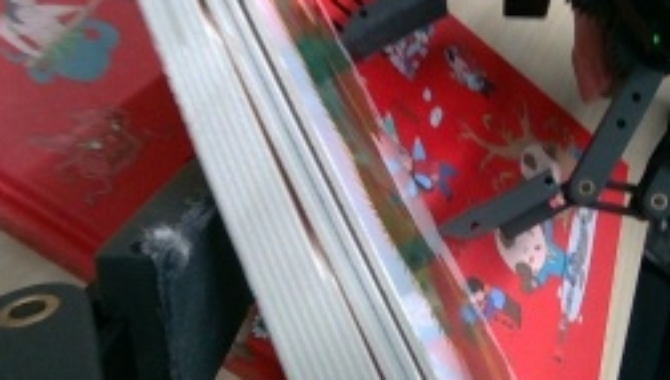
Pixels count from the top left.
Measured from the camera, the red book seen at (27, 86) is 0.161 m away.
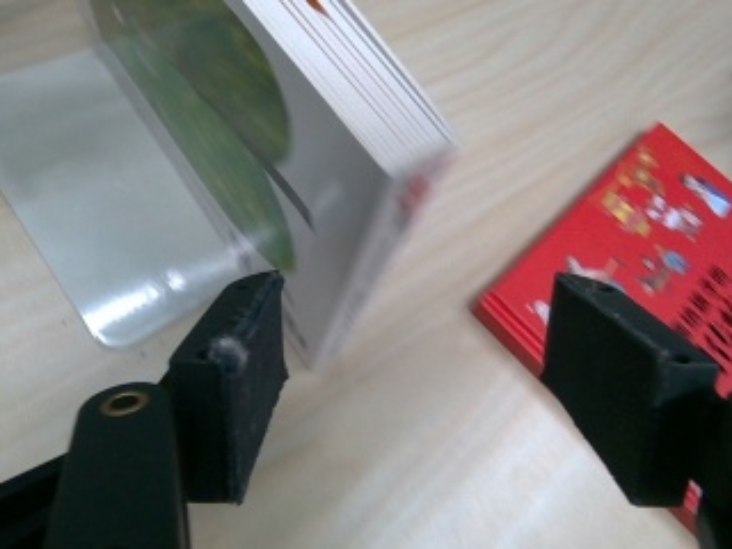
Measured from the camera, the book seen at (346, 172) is 0.088 m away.
